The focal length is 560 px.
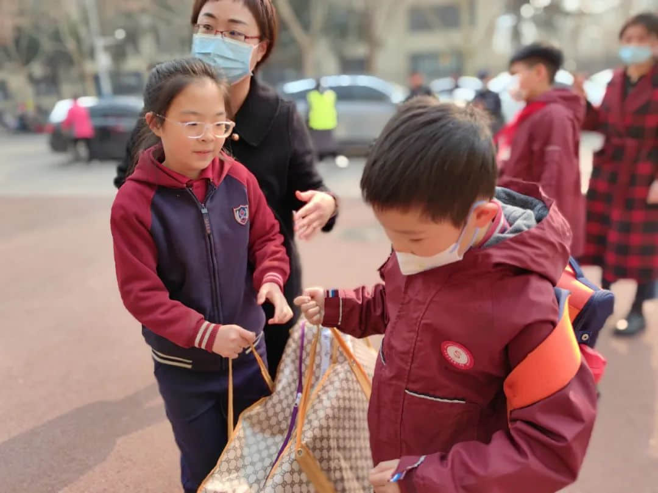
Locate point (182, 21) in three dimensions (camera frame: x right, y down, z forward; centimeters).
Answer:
(-654, -1005, 2483)

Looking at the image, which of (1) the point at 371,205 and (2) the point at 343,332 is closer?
(1) the point at 371,205

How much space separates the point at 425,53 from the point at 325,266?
2954 cm

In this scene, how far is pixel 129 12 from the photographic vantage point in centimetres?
2909

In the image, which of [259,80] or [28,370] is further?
[28,370]

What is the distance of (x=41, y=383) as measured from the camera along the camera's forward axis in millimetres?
3164

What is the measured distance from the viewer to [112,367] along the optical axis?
3.34m

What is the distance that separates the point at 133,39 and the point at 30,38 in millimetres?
5419

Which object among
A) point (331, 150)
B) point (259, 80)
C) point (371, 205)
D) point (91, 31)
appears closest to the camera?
point (371, 205)

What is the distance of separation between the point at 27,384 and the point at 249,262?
84.6 inches

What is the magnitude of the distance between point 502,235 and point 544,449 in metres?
0.43

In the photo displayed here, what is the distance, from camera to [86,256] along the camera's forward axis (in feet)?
17.7

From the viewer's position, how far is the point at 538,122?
3.00 m

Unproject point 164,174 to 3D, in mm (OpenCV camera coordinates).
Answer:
(-438, -193, 1482)

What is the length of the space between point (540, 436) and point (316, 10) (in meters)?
24.8

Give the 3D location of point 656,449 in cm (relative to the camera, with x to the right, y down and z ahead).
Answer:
(146, 91, 248)

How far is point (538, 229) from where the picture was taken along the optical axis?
3.66 ft

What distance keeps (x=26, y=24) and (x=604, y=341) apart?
33.1 m

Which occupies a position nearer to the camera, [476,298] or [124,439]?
[476,298]

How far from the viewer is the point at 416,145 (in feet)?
3.37

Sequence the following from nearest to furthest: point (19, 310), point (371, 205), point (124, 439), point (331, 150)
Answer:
point (371, 205) < point (124, 439) < point (19, 310) < point (331, 150)

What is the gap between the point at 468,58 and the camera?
25.1 m

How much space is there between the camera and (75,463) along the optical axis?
2.50 metres
